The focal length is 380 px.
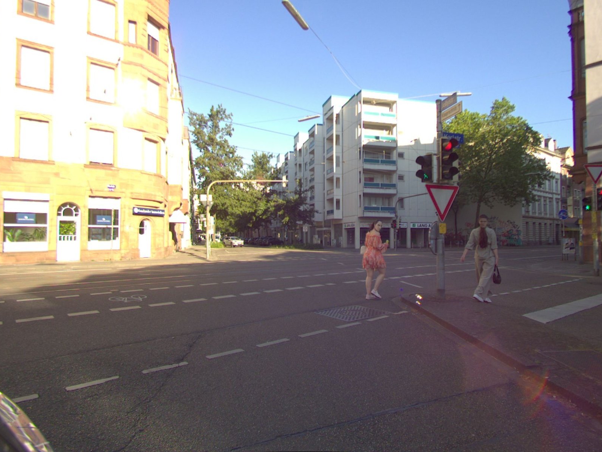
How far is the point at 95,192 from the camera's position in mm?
20728

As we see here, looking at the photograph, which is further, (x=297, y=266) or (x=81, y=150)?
(x=81, y=150)

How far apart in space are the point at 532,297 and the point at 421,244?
38.9 m

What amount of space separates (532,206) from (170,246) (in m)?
52.5

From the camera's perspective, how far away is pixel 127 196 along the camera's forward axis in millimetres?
21712

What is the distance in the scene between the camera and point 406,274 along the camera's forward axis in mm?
14006

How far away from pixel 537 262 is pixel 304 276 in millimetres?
16095

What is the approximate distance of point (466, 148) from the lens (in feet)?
164

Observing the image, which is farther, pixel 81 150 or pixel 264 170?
pixel 264 170

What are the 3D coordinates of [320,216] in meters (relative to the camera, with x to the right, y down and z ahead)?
(3.06, -1.36, 57.13)

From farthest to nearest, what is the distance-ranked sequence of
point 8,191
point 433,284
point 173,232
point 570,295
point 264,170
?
point 264,170 → point 173,232 → point 8,191 → point 433,284 → point 570,295

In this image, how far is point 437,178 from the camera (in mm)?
47728

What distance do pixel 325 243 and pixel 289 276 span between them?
1670 inches

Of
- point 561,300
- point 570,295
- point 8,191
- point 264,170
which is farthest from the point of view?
point 264,170

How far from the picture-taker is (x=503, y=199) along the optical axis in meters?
50.8

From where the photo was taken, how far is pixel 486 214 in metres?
7.42

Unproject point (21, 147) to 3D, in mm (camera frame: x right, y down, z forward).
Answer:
(-13894, -3804, 18971)

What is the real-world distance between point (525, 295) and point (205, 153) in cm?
5003

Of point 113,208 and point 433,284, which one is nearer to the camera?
point 433,284

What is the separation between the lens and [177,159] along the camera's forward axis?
2811cm

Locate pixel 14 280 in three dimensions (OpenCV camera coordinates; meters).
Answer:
(-9.82, 1.82, 13.11)

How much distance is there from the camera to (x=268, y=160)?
73601 mm

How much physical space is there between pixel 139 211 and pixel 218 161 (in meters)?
32.6
